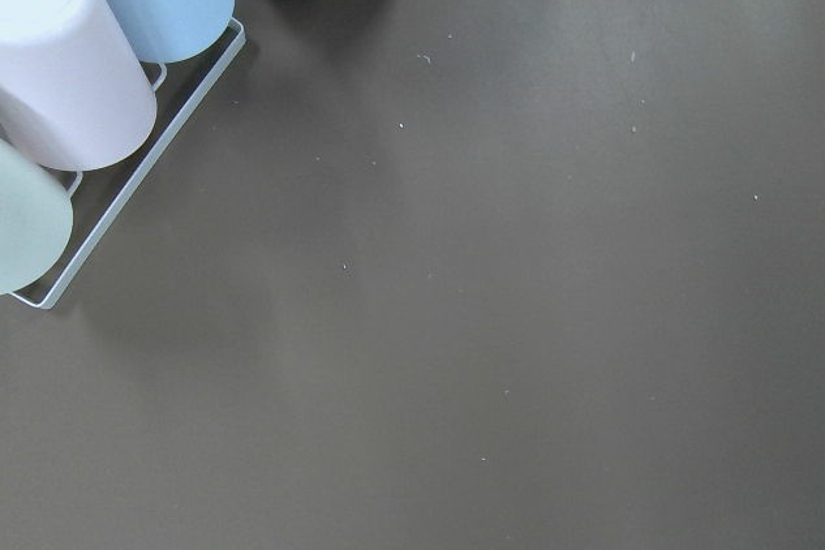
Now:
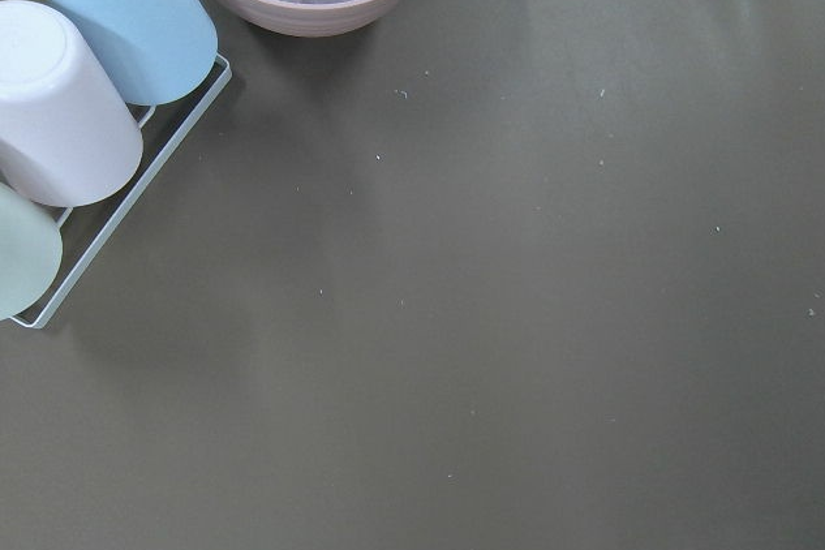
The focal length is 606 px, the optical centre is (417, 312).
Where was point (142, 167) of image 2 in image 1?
[154, 135]
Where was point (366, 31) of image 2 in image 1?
out of view
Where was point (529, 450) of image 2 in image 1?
[566, 432]
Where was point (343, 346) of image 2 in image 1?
[368, 324]
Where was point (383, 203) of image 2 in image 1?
[407, 174]
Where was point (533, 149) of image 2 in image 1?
[563, 116]
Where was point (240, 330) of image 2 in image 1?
[259, 308]
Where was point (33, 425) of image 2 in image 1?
[42, 411]
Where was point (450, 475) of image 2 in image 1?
[483, 459]
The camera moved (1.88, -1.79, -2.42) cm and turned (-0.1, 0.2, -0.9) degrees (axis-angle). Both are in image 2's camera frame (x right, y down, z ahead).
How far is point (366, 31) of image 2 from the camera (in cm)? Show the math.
Same point in image 1: out of view, so can't triangulate
Depth by eye ~ 46.9 cm
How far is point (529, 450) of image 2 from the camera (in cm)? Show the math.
Same point in image 1: (566, 432)
Lens distortion: small
With the camera's turn undone = (566, 432) rotated by (0.1, -0.2, 0.9) degrees = (562, 433)
Disparity in x = 562 - 529 = 33 px
Pixels from centre = 562 - 417 = 145 px
Depth = (focal length * move right - pixels from centre * move ahead) / disparity = (606 * 1.88 - 145 * (-2.42)) / 33 = (1139.28 - (-350.9)) / 33 = 1490.18 / 33 = 45.2 cm
